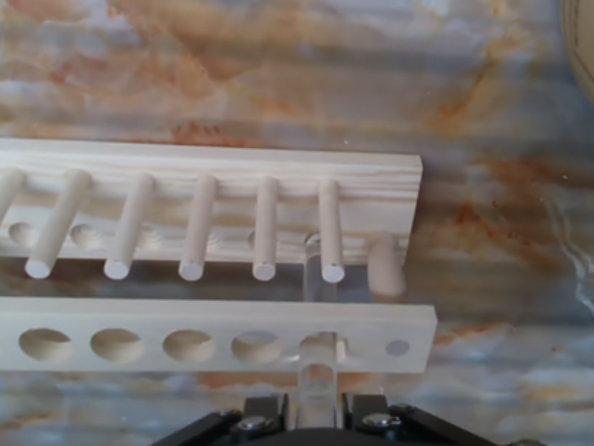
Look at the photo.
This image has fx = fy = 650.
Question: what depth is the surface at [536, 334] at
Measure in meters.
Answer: 0.401 m.

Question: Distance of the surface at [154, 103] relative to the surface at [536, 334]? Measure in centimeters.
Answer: 26.5 cm.

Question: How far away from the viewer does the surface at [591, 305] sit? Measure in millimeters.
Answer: 386 mm.

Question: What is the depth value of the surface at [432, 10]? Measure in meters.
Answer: 0.276 m.

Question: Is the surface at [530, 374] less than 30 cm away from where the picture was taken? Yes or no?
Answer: No.

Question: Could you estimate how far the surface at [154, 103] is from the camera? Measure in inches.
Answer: 11.9 in.

